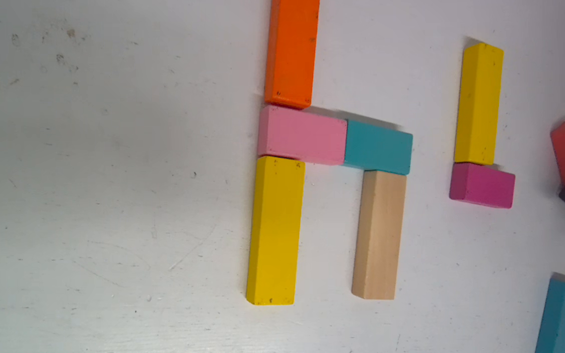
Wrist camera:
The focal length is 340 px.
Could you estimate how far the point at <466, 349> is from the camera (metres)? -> I'd estimate 0.308 metres.
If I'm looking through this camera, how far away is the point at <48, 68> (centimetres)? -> Looks like 17.4 centimetres.
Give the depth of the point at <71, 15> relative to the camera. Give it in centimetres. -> 18.0 centimetres.
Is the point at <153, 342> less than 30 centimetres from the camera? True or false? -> true
